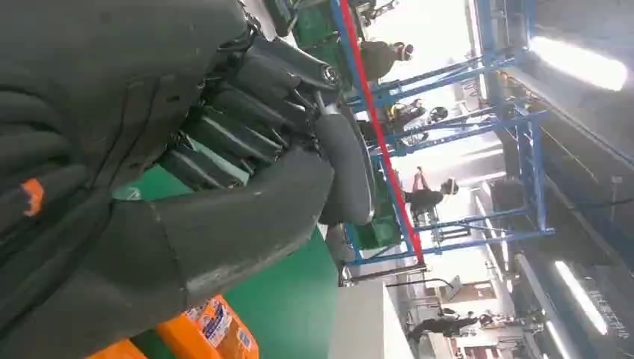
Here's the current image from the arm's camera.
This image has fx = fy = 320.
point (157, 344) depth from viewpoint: 38.5 cm
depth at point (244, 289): 57.5 cm
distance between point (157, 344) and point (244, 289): 20.0 cm
